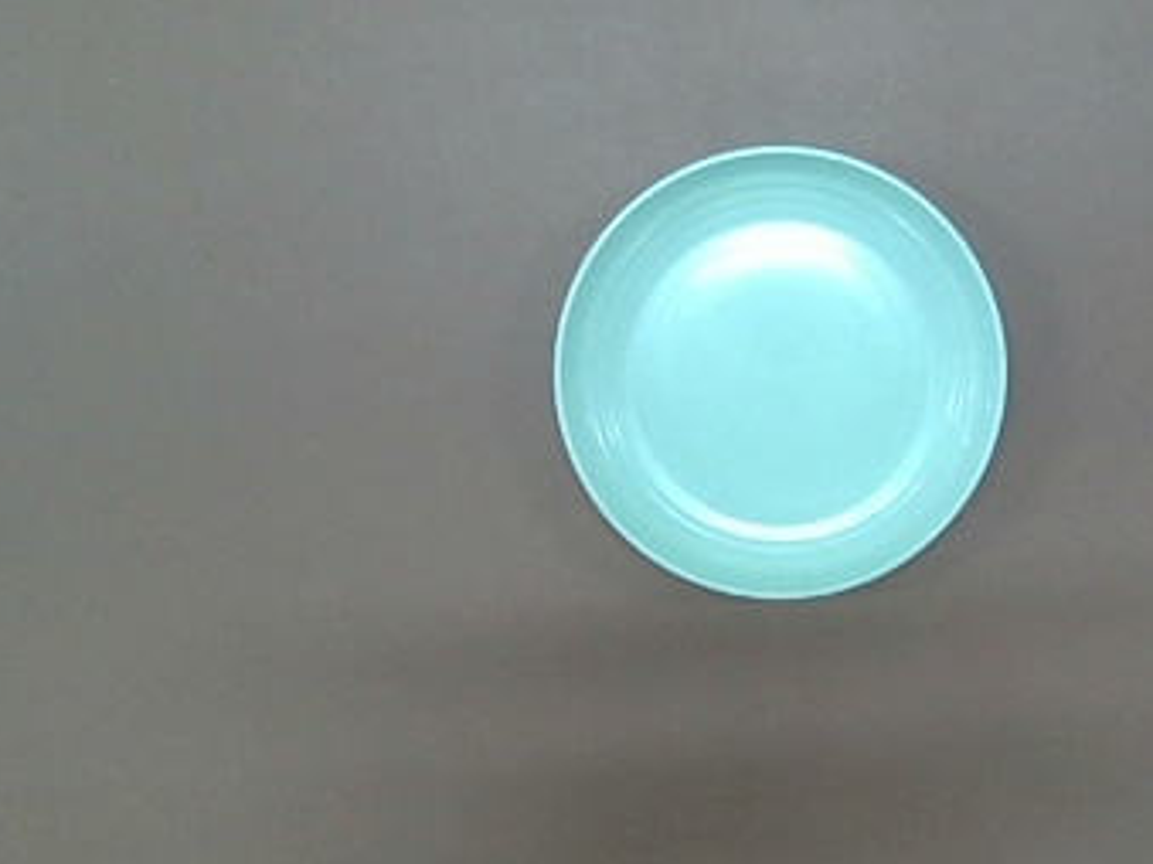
Q1. width of the green plate? Use cm.
A1. 20

Q2. What distance separates the green plate from the camera? Use cm.
A2. 60

